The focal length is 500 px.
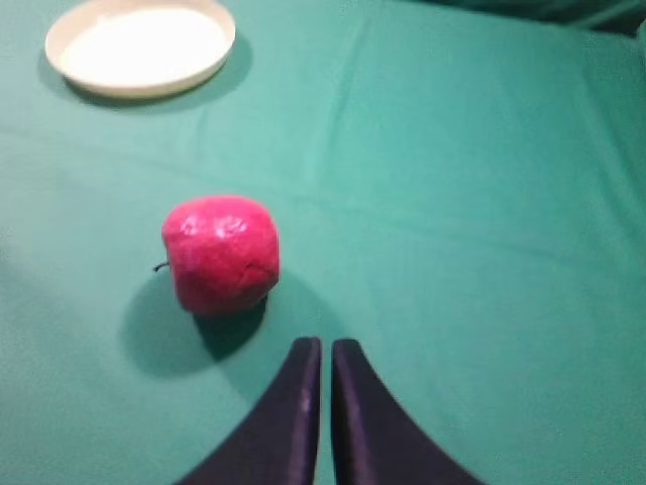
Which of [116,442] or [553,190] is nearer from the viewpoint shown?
[116,442]

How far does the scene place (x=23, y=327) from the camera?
315mm

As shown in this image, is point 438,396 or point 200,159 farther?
point 200,159

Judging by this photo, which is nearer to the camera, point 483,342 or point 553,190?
point 483,342

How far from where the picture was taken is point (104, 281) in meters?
0.336

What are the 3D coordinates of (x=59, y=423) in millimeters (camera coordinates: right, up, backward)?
(-145, -105, -278)

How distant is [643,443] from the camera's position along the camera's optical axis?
27.2cm

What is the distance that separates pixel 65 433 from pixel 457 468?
0.270m

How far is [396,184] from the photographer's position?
1.295ft

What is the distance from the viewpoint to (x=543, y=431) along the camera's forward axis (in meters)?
0.276

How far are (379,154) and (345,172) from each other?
36mm

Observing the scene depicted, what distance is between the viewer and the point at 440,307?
32.4cm

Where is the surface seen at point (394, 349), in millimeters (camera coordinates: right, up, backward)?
(44, -70, -305)

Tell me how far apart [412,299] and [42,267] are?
0.252 meters

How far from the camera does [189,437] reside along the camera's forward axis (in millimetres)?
272

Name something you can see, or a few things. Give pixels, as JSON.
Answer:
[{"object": "apple", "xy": [220, 254]}, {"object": "plate", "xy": [140, 46]}]

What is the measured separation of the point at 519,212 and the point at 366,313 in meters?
0.148

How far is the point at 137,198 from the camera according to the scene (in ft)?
1.258
